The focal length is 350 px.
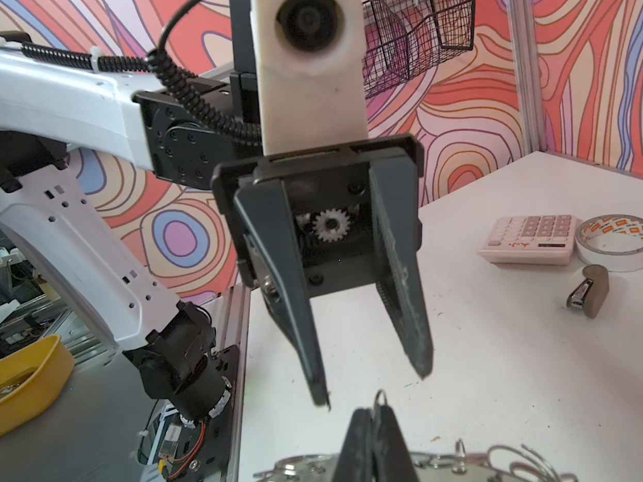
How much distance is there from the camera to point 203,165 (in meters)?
0.245

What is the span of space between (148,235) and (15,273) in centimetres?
63.5

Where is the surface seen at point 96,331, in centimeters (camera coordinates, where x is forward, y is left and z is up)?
(42.2, 24.3, -9.2)

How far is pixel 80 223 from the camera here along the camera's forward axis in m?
0.392

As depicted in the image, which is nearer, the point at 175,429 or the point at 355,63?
the point at 355,63

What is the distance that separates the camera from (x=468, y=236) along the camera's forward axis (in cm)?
58.1

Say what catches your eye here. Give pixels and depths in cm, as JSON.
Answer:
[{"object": "tape roll", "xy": [618, 241], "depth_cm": 40.1}, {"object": "calculator", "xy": [529, 238], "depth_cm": 46.7}]

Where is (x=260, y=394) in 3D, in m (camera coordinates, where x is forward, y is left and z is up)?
(0.496, 0.079, -0.196)

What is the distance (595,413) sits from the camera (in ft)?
0.944

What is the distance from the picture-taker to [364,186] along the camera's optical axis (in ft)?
0.518

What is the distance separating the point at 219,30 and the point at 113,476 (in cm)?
64.0

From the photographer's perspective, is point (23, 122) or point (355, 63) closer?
point (355, 63)

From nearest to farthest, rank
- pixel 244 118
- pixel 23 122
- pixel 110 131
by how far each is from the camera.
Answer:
pixel 244 118 < pixel 110 131 < pixel 23 122

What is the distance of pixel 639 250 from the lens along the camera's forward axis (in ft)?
1.220

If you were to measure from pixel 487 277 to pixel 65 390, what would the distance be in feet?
2.556

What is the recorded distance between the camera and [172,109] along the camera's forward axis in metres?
0.240

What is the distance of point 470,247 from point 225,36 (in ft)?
1.780

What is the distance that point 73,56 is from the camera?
288 millimetres
